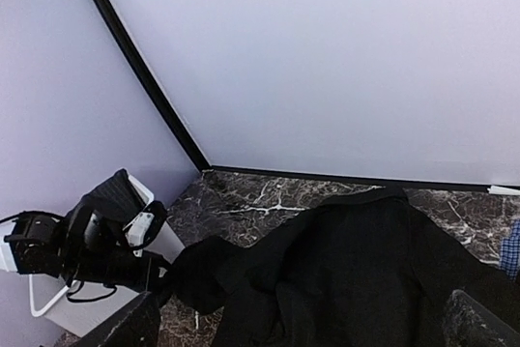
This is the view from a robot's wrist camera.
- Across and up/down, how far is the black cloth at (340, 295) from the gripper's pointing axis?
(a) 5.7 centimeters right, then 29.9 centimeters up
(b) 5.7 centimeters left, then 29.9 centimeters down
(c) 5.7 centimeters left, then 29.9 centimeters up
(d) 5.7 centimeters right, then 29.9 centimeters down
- (d)
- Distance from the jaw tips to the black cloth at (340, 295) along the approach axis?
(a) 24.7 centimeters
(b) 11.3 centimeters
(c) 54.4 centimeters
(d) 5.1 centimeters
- (a)
